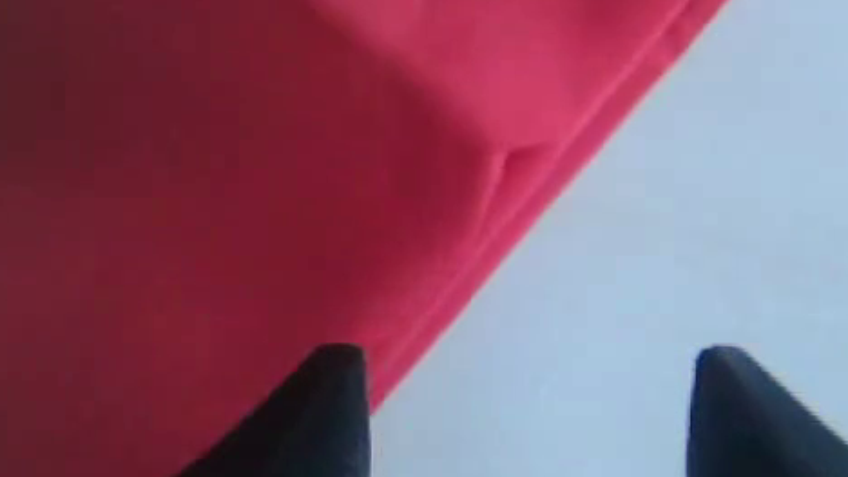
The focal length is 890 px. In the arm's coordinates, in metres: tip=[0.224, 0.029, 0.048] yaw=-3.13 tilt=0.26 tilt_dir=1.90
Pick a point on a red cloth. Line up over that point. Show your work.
Red cloth: at (221, 127)
Going straight down, the gripper lands at: (510, 195)
Error right in the image ≈ -0.048 m
Error up in the image ≈ 0.016 m
Image right, in the arm's axes = (cos(yaw), sin(yaw)) = (cos(-3.13), sin(-3.13)) = (-1.000, -0.012)
Image up, in the arm's axes = (-sin(yaw), cos(yaw)) = (0.012, -1.000)
Move = error right × image right + error up × image up = -0.048 × (-1.000, -0.012) + 0.016 × (0.012, -1.000) = (0.048, -0.015) m
Target = tip + move = (0.224, 0.029) + (0.048, -0.015) = (0.272, 0.014) m
Distance to move = √(0.048² + (-0.015)²) = 0.050 m
Lined up already (within 0.02 m)? 0.050 ≥ 0.02, so no
